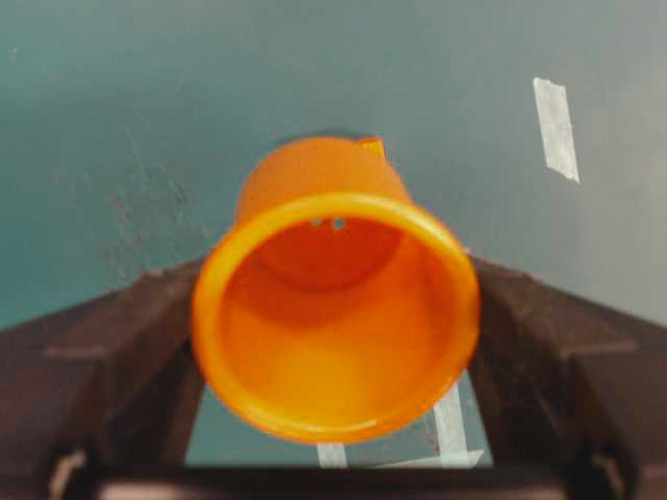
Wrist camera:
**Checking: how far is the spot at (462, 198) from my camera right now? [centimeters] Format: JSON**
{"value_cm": 19.3}

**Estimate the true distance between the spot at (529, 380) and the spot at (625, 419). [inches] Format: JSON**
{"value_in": 0.9}

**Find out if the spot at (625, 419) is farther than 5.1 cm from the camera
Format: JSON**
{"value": true}

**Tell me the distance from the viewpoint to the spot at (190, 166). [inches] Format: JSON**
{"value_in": 7.4}

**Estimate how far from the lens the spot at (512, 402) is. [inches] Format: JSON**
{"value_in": 5.0}

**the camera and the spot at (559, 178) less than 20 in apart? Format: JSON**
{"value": true}

